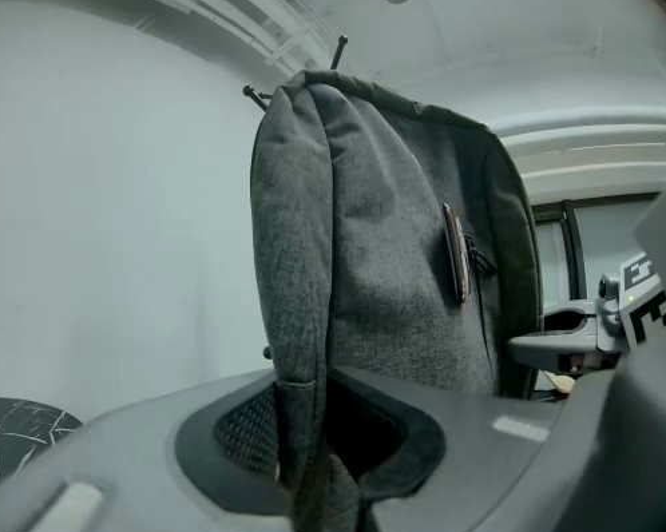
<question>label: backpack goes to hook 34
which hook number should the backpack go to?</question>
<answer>the backpack should go to hook 34.</answer>
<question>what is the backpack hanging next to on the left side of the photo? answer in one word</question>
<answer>wall</answer>
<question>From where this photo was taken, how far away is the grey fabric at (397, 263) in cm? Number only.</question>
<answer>13.1</answer>
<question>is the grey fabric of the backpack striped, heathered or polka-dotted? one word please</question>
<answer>heathered</answer>
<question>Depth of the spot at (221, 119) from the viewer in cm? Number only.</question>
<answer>94.0</answer>
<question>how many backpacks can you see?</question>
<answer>just one</answer>
